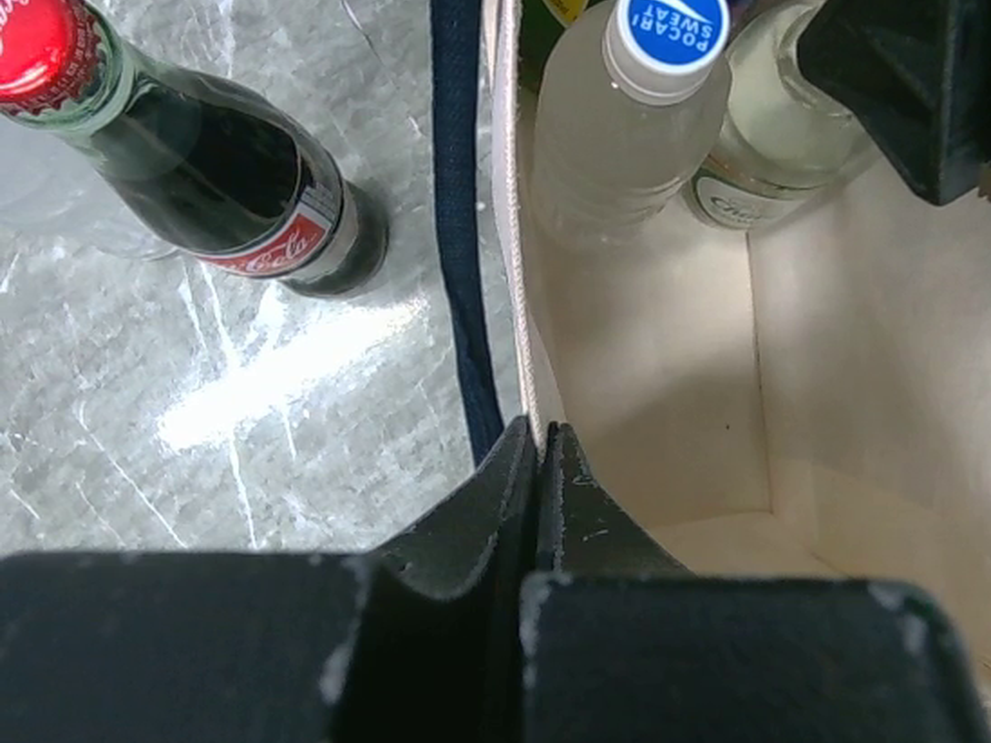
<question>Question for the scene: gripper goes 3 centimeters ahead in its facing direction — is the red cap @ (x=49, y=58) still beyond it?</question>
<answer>yes</answer>
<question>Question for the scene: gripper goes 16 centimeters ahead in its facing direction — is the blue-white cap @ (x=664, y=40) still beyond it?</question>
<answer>no</answer>
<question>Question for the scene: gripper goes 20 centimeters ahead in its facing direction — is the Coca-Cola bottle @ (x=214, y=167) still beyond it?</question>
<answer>no</answer>
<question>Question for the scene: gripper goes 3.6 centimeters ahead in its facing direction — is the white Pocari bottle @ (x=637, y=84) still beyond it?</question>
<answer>yes</answer>
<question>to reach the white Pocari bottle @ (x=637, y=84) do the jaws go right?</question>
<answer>yes</answer>
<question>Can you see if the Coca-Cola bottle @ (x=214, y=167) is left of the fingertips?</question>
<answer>yes</answer>
